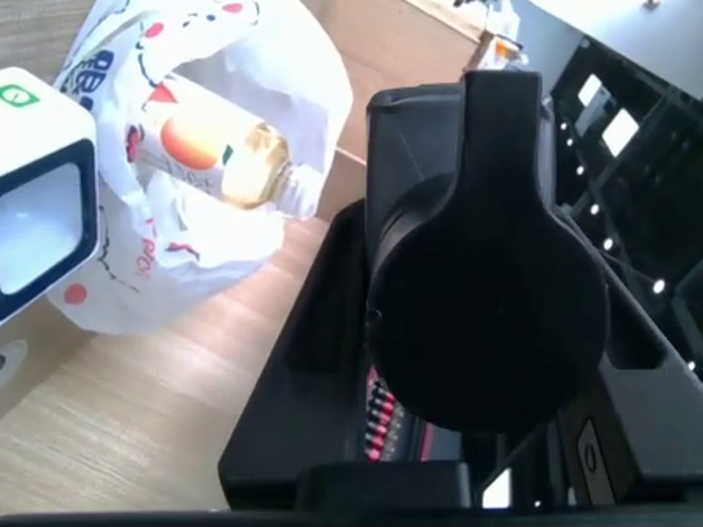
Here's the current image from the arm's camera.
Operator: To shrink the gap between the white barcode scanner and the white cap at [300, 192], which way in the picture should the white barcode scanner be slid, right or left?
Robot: Right
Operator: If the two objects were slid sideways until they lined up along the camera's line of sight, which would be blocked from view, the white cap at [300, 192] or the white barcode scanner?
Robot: The white cap
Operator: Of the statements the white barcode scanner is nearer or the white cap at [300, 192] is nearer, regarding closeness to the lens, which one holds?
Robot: The white barcode scanner is nearer
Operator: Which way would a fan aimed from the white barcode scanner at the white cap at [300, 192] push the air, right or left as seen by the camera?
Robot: Right
